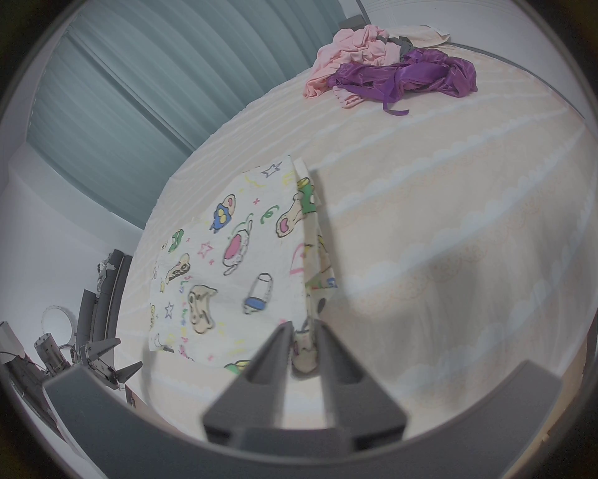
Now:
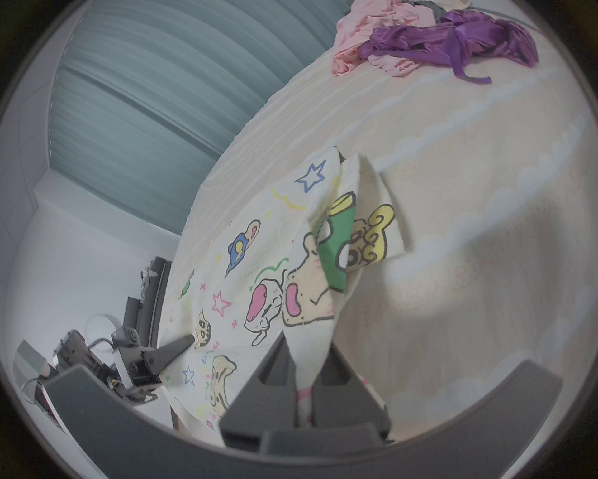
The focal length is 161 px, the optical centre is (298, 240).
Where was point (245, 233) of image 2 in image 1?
[222, 203]
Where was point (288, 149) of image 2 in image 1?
[257, 154]
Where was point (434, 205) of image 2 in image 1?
[335, 189]
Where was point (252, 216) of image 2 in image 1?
[229, 192]
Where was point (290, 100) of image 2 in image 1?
[266, 111]
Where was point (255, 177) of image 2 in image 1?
[228, 173]
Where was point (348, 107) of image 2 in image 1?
[305, 127]
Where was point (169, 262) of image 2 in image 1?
[129, 255]
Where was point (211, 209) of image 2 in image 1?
[183, 198]
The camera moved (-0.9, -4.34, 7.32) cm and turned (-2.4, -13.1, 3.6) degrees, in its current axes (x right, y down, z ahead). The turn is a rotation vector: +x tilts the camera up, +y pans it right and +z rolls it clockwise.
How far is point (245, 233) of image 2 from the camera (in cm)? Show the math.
Match in image 1: (222, 203)
Lens distortion: small
With the camera's turn undone = (222, 203) rotated by (2.4, 13.1, -3.6) degrees = (261, 202)
Disparity in y = 202 - 233 = -31 px
Pixels from centre = 202 - 240 = -38 px
Depth = (focal length · move down - pixels from centre · move ahead) / disparity = (161 · (-4.34) - (-38) · 7.32) / (-31) = (-698.74 - (-278.16)) / (-31) = -420.58 / (-31) = 13.6 cm
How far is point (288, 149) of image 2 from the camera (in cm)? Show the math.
Match in image 1: (257, 154)
Lens distortion: too large to triangulate
Depth by eye ≈ 24.1 cm
